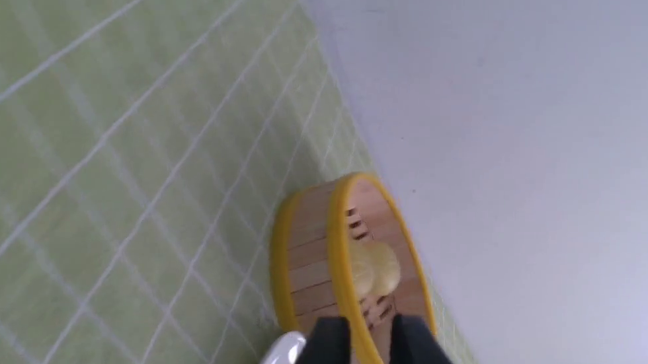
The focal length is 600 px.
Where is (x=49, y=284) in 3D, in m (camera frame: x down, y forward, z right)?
(0.049, 0.288, -0.130)

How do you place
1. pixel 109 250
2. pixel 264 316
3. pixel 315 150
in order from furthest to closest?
pixel 315 150 → pixel 264 316 → pixel 109 250

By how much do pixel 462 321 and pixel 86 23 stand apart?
78.7 centimetres

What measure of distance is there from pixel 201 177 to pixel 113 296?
5.19 inches

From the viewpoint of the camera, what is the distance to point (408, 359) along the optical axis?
101 millimetres

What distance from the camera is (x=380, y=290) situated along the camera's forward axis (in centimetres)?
58.5

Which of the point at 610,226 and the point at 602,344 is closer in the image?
the point at 610,226

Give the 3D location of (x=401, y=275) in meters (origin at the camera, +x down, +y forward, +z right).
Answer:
(0.098, 0.618, 0.081)

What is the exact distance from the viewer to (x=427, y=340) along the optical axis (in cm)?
10.2

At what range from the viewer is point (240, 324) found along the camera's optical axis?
42.7cm

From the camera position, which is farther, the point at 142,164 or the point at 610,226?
the point at 610,226

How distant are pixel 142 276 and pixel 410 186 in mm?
537

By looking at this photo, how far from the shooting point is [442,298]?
3.078 feet

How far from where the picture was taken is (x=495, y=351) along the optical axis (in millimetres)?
1005

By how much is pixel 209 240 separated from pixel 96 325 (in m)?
0.13

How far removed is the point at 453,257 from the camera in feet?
2.94

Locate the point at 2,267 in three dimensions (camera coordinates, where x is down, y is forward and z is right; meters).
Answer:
(0.038, 0.268, -0.140)

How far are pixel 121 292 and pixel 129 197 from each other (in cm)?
5.9

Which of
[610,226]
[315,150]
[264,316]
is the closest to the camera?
[264,316]

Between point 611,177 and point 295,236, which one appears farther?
point 611,177

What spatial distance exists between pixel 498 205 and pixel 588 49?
0.24 meters

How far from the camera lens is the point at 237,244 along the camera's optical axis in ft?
1.50

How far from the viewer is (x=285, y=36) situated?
67.3 centimetres
